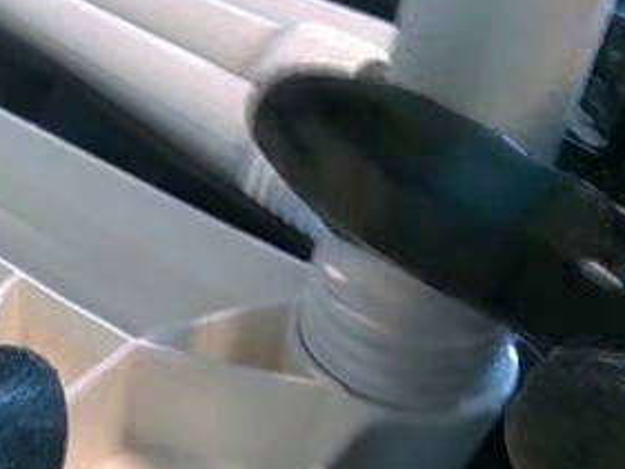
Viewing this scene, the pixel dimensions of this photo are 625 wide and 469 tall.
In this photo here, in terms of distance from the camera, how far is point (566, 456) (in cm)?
9.5

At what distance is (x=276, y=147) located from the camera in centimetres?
16.6

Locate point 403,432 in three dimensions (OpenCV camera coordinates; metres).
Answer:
(0.018, 0.039, 0.180)

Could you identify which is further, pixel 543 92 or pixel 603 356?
pixel 543 92

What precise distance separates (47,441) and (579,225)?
0.281 ft

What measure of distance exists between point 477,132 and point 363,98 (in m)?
0.019

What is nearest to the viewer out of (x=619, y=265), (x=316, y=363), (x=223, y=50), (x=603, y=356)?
(x=603, y=356)

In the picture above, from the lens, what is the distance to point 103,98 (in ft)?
1.015

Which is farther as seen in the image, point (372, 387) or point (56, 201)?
point (56, 201)

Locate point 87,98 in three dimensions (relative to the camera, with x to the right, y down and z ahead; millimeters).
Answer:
(-77, -46, 310)

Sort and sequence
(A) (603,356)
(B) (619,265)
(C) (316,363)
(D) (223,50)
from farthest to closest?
1. (D) (223,50)
2. (C) (316,363)
3. (B) (619,265)
4. (A) (603,356)

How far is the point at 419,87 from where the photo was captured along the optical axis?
15.6 centimetres

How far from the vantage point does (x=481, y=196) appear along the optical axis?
0.142 metres

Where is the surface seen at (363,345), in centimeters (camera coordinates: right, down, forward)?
(1.0, 2.2, 17.8)

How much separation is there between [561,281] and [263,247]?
0.292 ft

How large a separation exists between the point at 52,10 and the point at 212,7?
5.9cm

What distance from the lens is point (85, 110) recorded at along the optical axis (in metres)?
0.307

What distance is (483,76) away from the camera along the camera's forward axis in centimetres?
15.1

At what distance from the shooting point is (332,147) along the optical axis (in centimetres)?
15.4

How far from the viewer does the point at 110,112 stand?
0.305m

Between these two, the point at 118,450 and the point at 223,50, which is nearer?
the point at 118,450

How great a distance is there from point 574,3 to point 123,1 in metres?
0.227

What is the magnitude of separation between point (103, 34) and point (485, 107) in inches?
7.83
